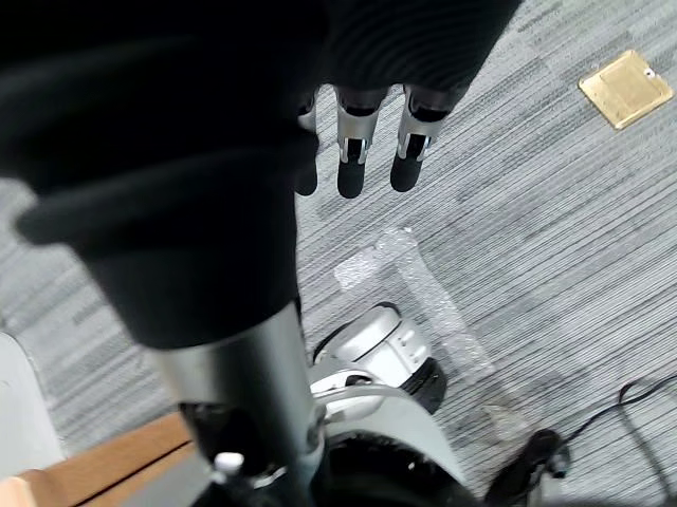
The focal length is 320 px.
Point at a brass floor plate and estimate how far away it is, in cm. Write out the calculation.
Position in the image: (624, 86)
Edges: (596, 107), (654, 71)
Size in the image = sqrt((654 - 596)**2 + (107 - 71)**2) = 68 px
True size ~ 12.8 cm
Distance = focal length * true size / size in the image = 320 * 12.8 / 68 = 60.2 cm
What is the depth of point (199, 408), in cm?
9.1
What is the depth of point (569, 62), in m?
0.650
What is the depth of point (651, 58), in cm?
61.0
